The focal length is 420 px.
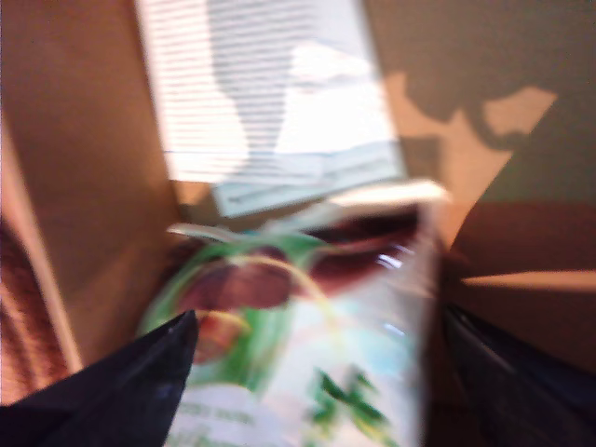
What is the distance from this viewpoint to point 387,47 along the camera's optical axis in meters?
0.13

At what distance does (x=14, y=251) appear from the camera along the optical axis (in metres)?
0.26

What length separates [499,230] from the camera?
0.440 feet

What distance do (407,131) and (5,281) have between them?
246 mm

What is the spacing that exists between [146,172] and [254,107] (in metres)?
0.05

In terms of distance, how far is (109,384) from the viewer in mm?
88

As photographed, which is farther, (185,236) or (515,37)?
(185,236)

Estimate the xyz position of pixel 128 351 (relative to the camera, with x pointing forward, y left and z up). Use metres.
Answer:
(0.103, 0.043, -0.030)

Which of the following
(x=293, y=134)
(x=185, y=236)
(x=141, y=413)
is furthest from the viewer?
(x=185, y=236)

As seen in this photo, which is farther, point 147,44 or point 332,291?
point 147,44

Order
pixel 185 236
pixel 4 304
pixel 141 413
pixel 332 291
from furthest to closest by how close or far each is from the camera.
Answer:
pixel 4 304
pixel 185 236
pixel 332 291
pixel 141 413

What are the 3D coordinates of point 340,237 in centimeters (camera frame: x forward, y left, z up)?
(14.1, -1.2, -0.3)

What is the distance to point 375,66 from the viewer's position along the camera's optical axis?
0.14m

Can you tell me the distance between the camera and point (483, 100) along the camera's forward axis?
0.12 m

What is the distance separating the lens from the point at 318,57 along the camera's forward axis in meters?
0.14

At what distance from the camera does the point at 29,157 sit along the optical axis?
13.1 cm

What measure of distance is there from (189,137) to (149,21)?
0.05m

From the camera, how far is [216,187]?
179 millimetres

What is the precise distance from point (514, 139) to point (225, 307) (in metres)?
0.10

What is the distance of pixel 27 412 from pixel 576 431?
9.5 centimetres

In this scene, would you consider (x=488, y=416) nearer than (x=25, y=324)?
Yes

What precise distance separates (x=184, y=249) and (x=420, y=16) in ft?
0.43

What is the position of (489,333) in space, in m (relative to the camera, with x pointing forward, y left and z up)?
(0.109, -0.047, -0.027)
